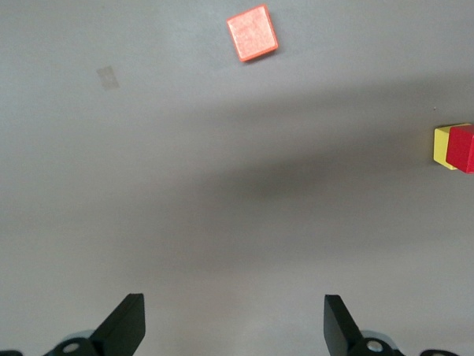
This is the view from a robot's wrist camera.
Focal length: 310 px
I need the approach-axis distance from the fingertips to the yellow block seen at (x=442, y=133). Report lengths in centimetres. Tell me briefly.
=> 28.0 cm more.
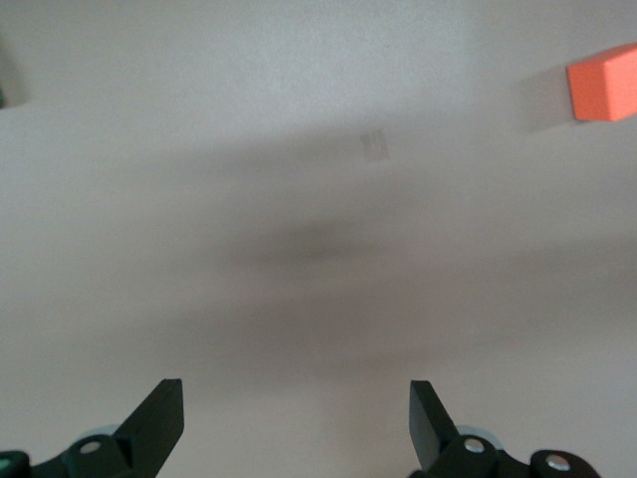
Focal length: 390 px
I need the approach-axis distance from the fingertips to the red block seen at (x=602, y=82). Report lengths in centimetres. Tell me briefly.
=> 16.4 cm more.
